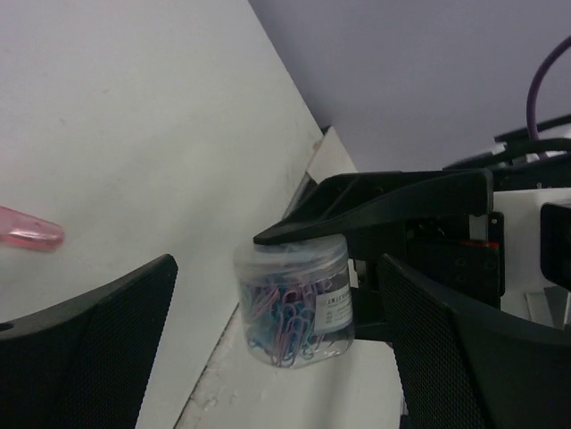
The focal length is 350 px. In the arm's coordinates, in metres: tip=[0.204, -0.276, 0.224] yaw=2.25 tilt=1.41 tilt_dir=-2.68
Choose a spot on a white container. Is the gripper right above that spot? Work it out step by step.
White container: pixel (294, 288)
Where the gripper would land: (246, 280)
Gap right in the picture: about 0.012 m
Gap up in the picture: about -0.004 m
Picture right, in the arm's axes = (cos(yaw), sin(yaw)) = (cos(2.25), sin(2.25)) = (-0.628, 0.778)
Picture up, in the arm's axes = (-sin(yaw), cos(yaw)) = (-0.778, -0.628)
Move = gap right * picture right + gap up * picture up = 0.012 * (-0.628, 0.778) + (-0.004) * (-0.778, -0.628) = (-0.004, 0.012) m
New position = tip + move = (0.204, -0.276) + (-0.004, 0.012) = (0.200, -0.264) m
Distance to move = sqrt((-0.004)^2 + 0.012^2) = 0.013 m
Lined up (within 0.02 m)? 0.013 < 0.02, so yes
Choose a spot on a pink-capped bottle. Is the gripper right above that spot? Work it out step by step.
Pink-capped bottle: pixel (22, 230)
Where the gripper would land: (246, 280)
Gap right in the picture: about -0.042 m
Gap up in the picture: about 0.062 m
Picture right, in the arm's axes = (cos(yaw), sin(yaw)) = (cos(2.25), sin(2.25)) = (-0.628, 0.778)
Picture up, in the arm's axes = (-sin(yaw), cos(yaw)) = (-0.778, -0.628)
Move = gap right * picture right + gap up * picture up = -0.042 * (-0.628, 0.778) + 0.062 * (-0.778, -0.628) = (-0.022, -0.072) m
New position = tip + move = (0.204, -0.276) + (-0.022, -0.072) = (0.182, -0.348) m
Distance to move = sqrt((-0.022)^2 + (-0.072)^2) = 0.075 m
Lined up (within 0.02 m)? 0.075 >= 0.02, so no
